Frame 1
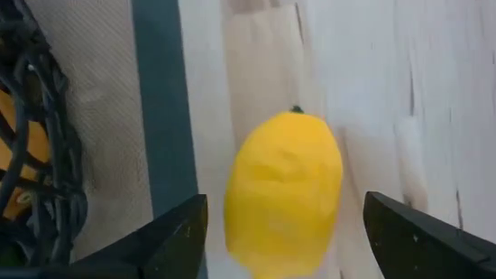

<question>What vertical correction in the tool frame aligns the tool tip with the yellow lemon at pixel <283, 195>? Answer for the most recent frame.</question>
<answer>up: 0.007 meters</answer>
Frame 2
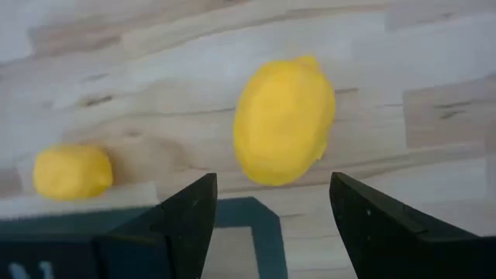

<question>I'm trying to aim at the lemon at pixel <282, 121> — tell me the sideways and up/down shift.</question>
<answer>right: 0.009 meters / up: 0.015 meters</answer>
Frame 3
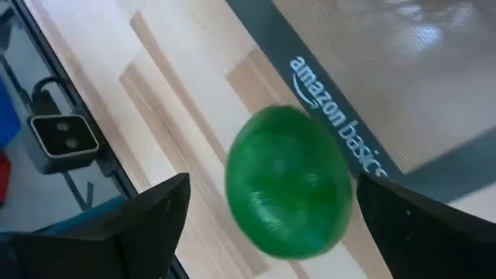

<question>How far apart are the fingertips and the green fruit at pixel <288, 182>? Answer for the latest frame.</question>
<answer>0.013 meters</answer>
